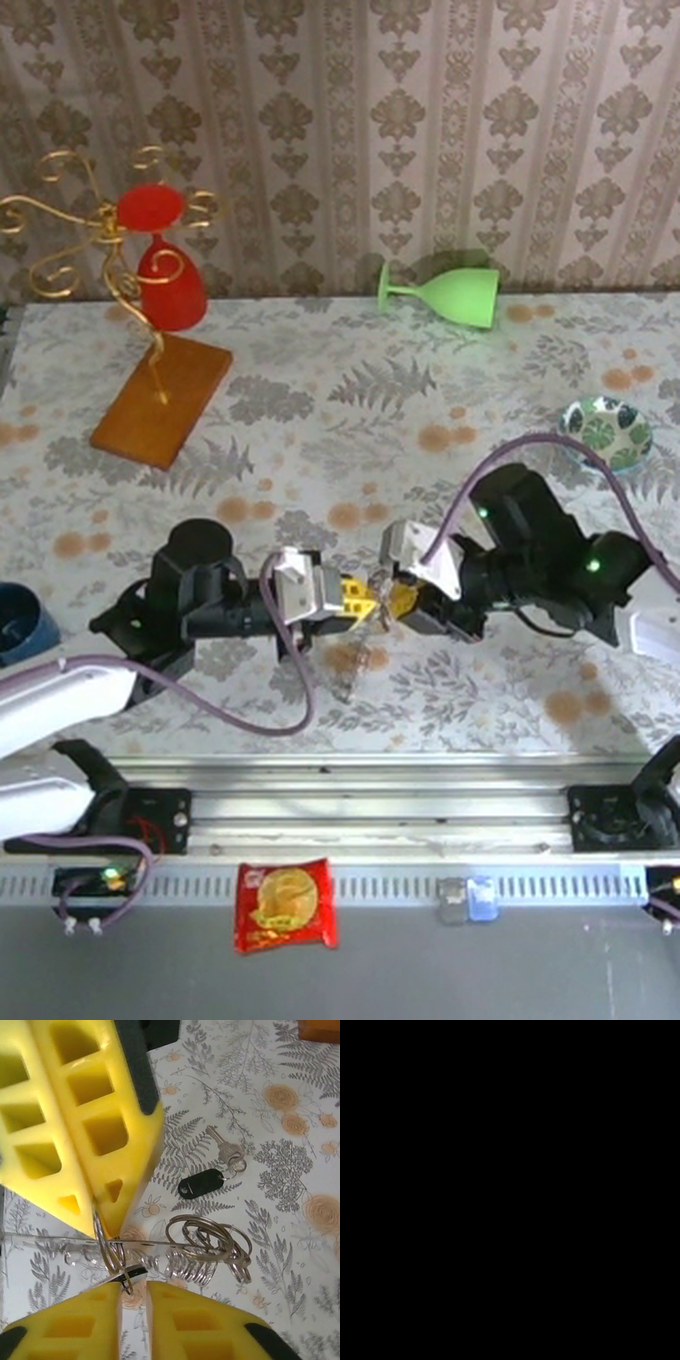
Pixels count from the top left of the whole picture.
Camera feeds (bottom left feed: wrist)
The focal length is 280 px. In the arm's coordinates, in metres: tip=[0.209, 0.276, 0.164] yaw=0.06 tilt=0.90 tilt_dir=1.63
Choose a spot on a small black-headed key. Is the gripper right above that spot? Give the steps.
Small black-headed key: at (199, 1185)
Where the gripper would land: (131, 1313)
Offset right in the image: about 0.068 m
Offset up in the image: about 0.115 m
Image right, in the arm's axes = (cos(yaw), sin(yaw)) = (cos(0.06), sin(0.06)) = (0.998, 0.060)
Image up, in the arm's axes = (-sin(yaw), cos(yaw)) = (-0.060, 0.998)
Move = offset right * image right + offset up * image up = 0.068 * (0.998, 0.060) + 0.115 * (-0.060, 0.998) = (0.061, 0.119) m
New position = tip + move = (0.209, 0.276) + (0.061, 0.119) = (0.270, 0.395) m
Length of the move = sqrt(0.061^2 + 0.119^2) = 0.134 m
Lined up (within 0.02 m)? 0.134 >= 0.02, so no
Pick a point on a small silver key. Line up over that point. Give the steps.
Small silver key: at (222, 1151)
Where the gripper would land: (131, 1313)
Offset right in the image: about 0.100 m
Offset up in the image: about 0.156 m
Image right, in the arm's axes = (cos(yaw), sin(yaw)) = (cos(0.06), sin(0.06)) = (0.998, 0.060)
Image up, in the arm's axes = (-sin(yaw), cos(yaw)) = (-0.060, 0.998)
Move = offset right * image right + offset up * image up = 0.100 * (0.998, 0.060) + 0.156 * (-0.060, 0.998) = (0.090, 0.162) m
New position = tip + move = (0.209, 0.276) + (0.090, 0.162) = (0.299, 0.438) m
Length of the move = sqrt(0.090^2 + 0.162^2) = 0.185 m
Lined up before moving (within 0.02 m)? 0.185 >= 0.02, so no
